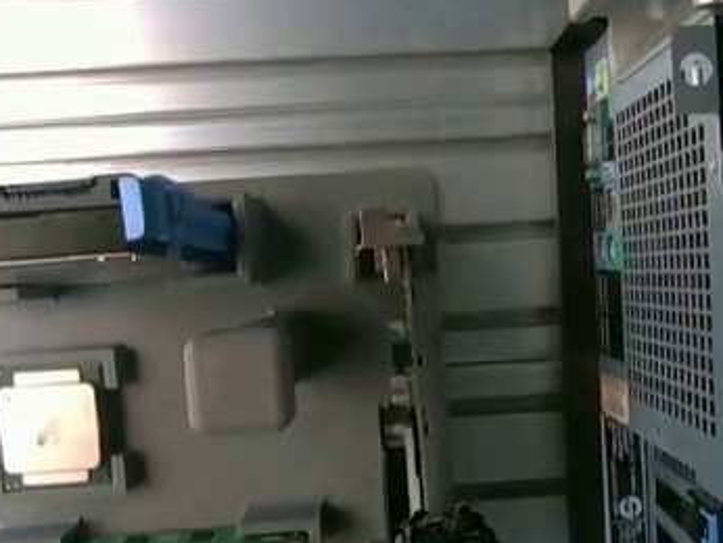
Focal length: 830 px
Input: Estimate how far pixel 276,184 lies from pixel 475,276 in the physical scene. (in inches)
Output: 3.9
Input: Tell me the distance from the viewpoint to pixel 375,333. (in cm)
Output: 37.2
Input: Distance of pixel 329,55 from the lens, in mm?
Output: 379
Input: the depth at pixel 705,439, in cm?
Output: 23.9
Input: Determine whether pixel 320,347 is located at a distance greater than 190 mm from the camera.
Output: Yes.
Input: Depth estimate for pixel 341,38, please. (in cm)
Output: 37.9
